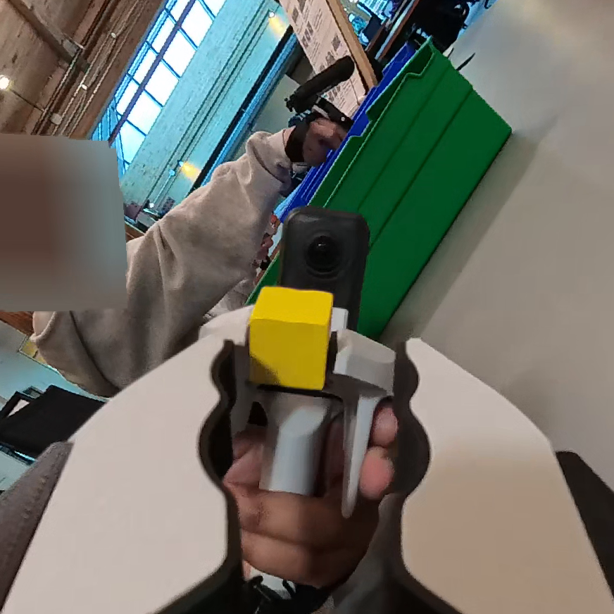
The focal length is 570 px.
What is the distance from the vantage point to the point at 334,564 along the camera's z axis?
230mm

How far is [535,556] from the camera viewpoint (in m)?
0.071

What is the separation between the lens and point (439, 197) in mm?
489

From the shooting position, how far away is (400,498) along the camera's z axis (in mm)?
284

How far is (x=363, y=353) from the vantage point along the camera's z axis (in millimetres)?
161

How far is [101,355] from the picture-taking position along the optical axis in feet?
3.421

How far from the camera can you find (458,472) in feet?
0.284
